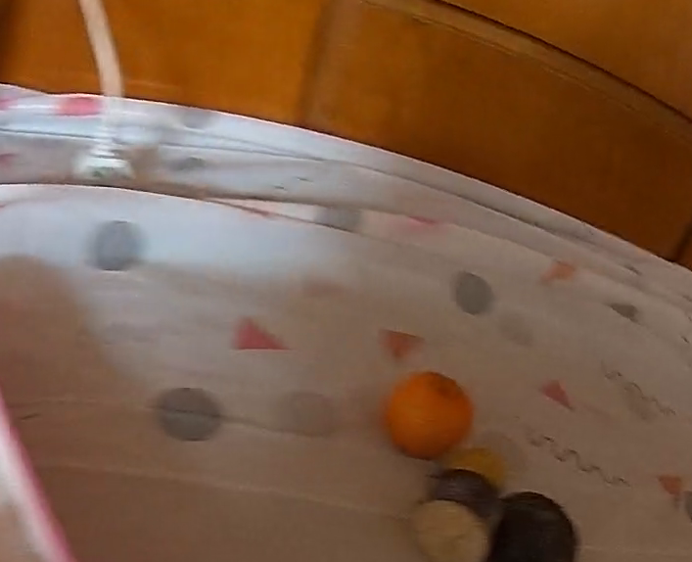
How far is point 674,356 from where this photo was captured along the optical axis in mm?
417

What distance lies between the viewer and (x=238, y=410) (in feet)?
0.823

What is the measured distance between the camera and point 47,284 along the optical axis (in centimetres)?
28.0

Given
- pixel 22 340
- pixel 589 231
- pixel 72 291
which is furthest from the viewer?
pixel 589 231

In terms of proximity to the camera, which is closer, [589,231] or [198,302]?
[198,302]

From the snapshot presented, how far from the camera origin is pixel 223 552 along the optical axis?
19.2 cm

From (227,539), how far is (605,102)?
1.526ft

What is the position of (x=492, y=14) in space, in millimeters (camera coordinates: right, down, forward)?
(118, -216, 436)

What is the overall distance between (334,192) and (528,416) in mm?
208

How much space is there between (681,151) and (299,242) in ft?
1.275

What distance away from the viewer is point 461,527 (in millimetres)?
209

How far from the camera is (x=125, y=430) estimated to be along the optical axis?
0.222 metres

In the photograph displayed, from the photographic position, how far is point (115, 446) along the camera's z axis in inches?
8.41

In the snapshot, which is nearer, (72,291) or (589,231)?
(72,291)

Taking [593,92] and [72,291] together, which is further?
[593,92]

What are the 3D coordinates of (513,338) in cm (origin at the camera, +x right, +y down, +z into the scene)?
(10.8, 3.3, 37.7)

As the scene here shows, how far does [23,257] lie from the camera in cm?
28.6

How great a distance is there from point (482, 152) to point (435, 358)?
241 mm

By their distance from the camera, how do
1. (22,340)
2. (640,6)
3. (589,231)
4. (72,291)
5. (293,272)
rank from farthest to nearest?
1. (589,231)
2. (640,6)
3. (293,272)
4. (72,291)
5. (22,340)

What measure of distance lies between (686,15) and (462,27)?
0.205 metres

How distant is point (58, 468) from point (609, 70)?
1.627 ft

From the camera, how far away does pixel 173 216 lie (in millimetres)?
326

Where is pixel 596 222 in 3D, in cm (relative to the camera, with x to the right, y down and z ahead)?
(23.7, -6.7, 54.2)
